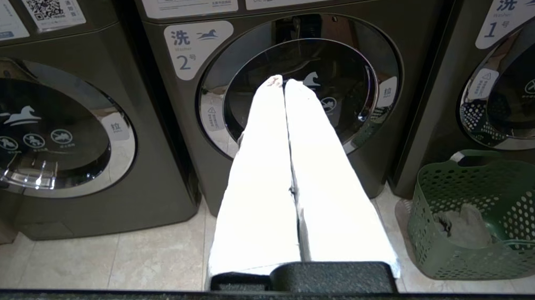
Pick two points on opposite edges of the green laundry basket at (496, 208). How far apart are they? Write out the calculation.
Physical span ~ 41.1 cm
Edge pixels: (496, 152), (496, 279)
Span in pixels = 279 - 152 = 127 px
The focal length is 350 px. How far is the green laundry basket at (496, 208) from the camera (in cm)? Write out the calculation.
Depth = focal length * physical span / span in pixels = 350 * 41.1 / 127 = 113.3 cm
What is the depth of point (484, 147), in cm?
110.6
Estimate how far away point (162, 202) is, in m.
1.25
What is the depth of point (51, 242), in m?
1.37
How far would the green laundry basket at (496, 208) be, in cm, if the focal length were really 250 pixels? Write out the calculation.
Depth = focal length * physical span / span in pixels = 250 * 41.1 / 127 = 80.9 cm
